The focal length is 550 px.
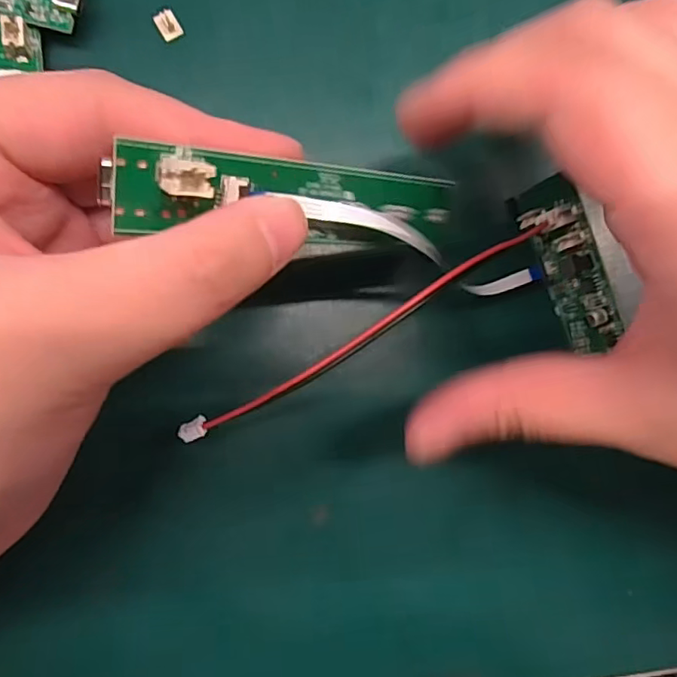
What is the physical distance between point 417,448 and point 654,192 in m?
0.071

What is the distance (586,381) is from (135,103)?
0.112 meters

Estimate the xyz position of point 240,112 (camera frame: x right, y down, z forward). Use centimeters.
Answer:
(-3.1, -7.0, 17.3)

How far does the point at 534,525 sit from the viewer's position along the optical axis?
18.3 cm

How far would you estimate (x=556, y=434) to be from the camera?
127mm

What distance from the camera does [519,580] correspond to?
0.601 ft

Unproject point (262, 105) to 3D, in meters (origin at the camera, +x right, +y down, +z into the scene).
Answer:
(-0.024, -0.073, 0.175)

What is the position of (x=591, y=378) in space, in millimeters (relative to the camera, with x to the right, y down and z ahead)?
(56, 9, 125)

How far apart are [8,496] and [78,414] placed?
20 mm

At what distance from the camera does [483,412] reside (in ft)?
0.429

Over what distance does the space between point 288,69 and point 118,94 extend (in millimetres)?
83

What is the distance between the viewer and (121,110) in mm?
107

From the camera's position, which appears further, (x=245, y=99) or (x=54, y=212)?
(x=245, y=99)

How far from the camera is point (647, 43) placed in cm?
11.4

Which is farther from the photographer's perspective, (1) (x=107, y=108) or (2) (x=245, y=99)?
(2) (x=245, y=99)

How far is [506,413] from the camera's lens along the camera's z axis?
0.130 meters

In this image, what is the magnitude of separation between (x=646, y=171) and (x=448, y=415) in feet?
0.209

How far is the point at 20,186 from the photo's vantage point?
0.337 ft

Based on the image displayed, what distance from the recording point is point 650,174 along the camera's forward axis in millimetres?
99

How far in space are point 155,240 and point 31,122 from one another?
3.3cm

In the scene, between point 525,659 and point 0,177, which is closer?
point 0,177
